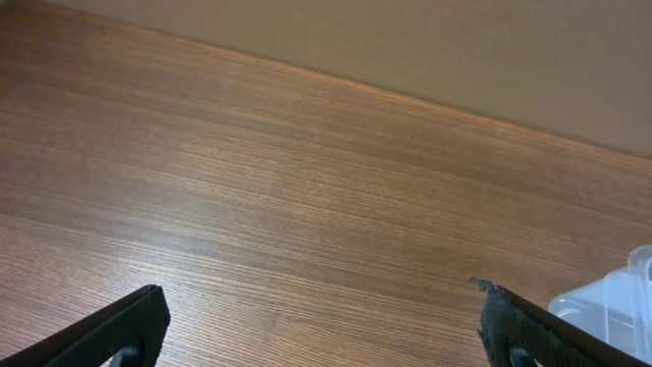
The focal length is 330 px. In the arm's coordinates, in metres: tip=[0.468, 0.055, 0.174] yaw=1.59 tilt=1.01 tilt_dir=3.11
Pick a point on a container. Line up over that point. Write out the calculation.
Container: pixel (605, 307)
Where the gripper would land: (305, 355)
Gap right in the image ~ 0.247 m
Gap up in the image ~ 0.037 m
Image right, in the arm's axes = (cos(yaw), sin(yaw)) = (cos(1.59), sin(1.59)) = (-0.019, 1.000)
Image up, in the arm's axes = (-sin(yaw), cos(yaw)) = (-1.000, -0.019)
Move = gap right * image right + gap up * image up = 0.247 * (-0.019, 1.000) + 0.037 * (-1.000, -0.019) = (-0.042, 0.246) m
Target = tip + move = (0.468, 0.055) + (-0.042, 0.246) = (0.426, 0.301) m
Length of the move = sqrt((-0.042)**2 + 0.246**2) = 0.250 m
Lined up before the move (within 0.02 m)? 0.250 >= 0.02, so no
